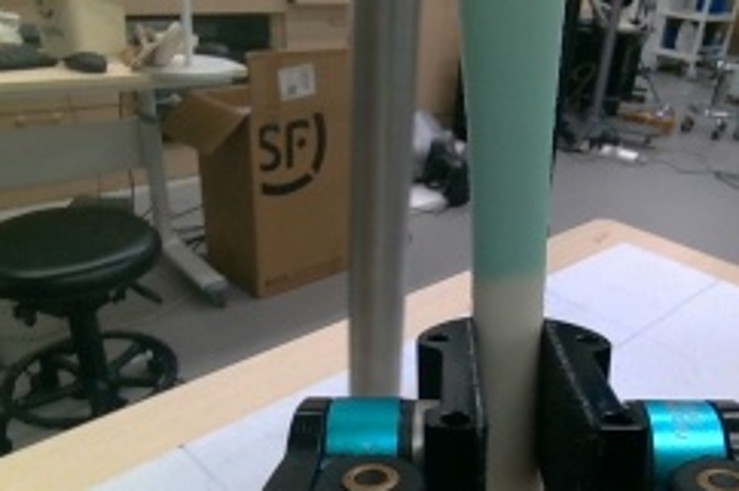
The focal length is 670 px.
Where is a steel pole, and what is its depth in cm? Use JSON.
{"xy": [386, 175], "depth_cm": 19.4}
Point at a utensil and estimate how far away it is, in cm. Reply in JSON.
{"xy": [514, 147], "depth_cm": 8.6}
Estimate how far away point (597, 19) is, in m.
3.619
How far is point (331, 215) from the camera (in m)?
1.947
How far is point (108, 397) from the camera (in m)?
1.304
